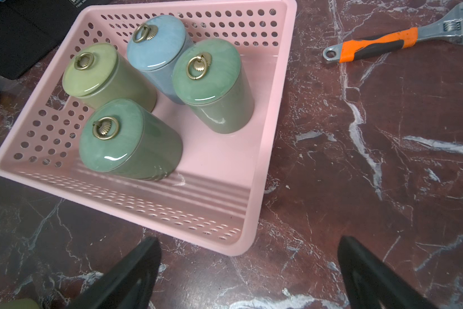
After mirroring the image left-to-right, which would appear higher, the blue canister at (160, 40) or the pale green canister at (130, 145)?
the blue canister

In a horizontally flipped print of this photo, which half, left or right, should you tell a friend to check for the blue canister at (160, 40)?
right

